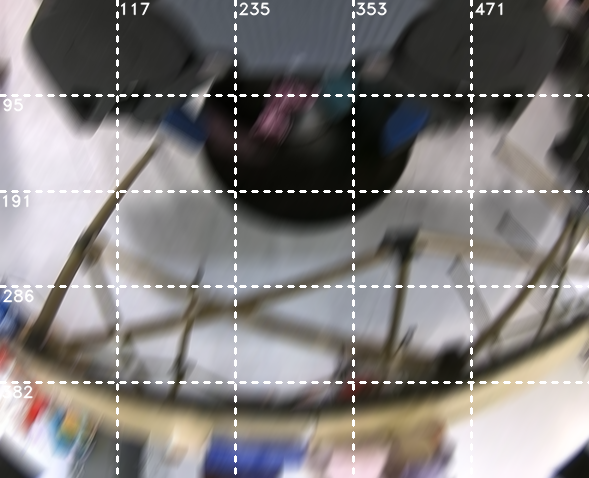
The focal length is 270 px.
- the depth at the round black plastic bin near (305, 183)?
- 37.1cm
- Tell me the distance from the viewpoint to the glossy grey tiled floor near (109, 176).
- 55.8cm
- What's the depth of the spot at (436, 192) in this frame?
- 61.9cm
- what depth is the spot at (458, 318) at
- 102.9cm
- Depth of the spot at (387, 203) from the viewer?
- 63.6cm
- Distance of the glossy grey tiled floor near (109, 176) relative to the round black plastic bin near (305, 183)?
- 50.3cm
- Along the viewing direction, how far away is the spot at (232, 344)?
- 103.4cm
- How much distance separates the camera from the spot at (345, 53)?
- 5.1cm
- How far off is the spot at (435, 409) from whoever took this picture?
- 13.5cm
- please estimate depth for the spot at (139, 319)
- 93.6cm
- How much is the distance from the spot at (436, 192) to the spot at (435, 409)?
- 58.1cm
